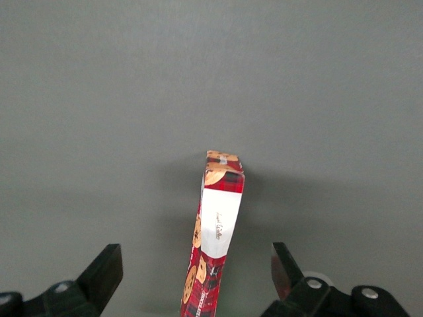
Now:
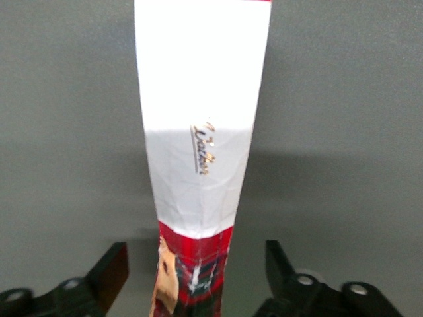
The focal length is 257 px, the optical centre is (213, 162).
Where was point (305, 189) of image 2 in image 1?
[266, 236]
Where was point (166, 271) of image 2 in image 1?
[201, 268]
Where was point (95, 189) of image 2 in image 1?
[162, 226]
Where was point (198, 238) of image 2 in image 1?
[214, 258]
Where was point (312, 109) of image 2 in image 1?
[270, 200]
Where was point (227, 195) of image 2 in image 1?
[225, 244]
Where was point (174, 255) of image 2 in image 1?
[205, 262]
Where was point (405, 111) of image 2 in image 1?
[315, 204]
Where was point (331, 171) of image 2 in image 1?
[279, 229]
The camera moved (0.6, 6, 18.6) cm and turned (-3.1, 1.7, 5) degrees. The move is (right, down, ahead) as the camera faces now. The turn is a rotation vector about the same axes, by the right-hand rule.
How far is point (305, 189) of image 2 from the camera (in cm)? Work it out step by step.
In image 1: (266, 236)
Lens distortion: small
Corrected for the turn = (266, 236) rotated by (3.1, -1.7, -5) degrees = (263, 216)
Parallax in x = 263 - 305 = -42 px
Pixels from centre = 263 - 213 = 50 px
Depth = (focal length * move right - pixels from centre * move ahead) / parallax = (257 * 0.6 - 50 * 18.6) / (-42) = (154.2 - 930) / (-42) = -775.8 / (-42) = 18.5 cm
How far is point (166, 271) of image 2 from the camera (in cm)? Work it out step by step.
In image 1: (201, 268)
Lens distortion: small
Corrected for the turn = (201, 268) rotated by (3.1, -1.7, -5) degrees = (202, 253)
Parallax in x = 202 - 166 = 36 px
Pixels from centre = 202 - 213 = -11 px
Depth = (focal length * move right - pixels from centre * move ahead) / parallax = (257 * 0.6 - (-11) * 18.6) / 36 = (154.2 - (-204.6)) / 36 = 358.8 / 36 = 10.0 cm
